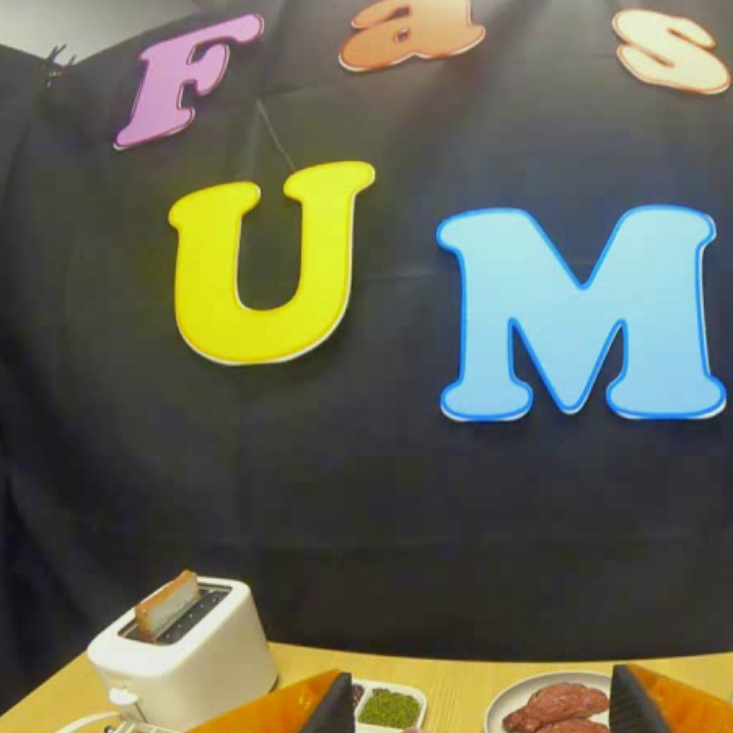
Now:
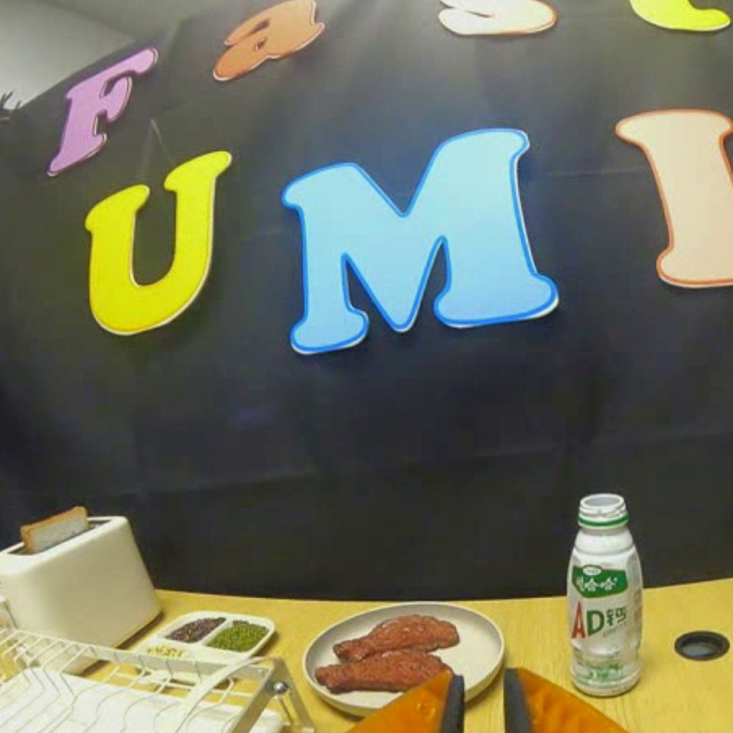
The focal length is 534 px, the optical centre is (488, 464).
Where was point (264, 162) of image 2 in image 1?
[410, 184]
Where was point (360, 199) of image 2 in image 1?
[534, 258]
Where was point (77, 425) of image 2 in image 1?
[152, 458]
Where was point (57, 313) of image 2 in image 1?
[128, 321]
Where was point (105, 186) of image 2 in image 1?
[195, 175]
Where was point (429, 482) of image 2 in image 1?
[572, 557]
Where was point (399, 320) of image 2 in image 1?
[568, 401]
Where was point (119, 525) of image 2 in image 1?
[243, 595]
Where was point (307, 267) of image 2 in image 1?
[465, 324]
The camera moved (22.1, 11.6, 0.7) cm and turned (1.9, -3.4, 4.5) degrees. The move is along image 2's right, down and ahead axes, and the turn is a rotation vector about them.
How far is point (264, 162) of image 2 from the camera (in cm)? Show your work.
In image 1: (410, 184)
Lens distortion: too large to triangulate
Estimated depth ≈ 56.9 cm
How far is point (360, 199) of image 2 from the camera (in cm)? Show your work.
In image 1: (534, 258)
Lens distortion: too large to triangulate
Estimated depth ≈ 56.8 cm
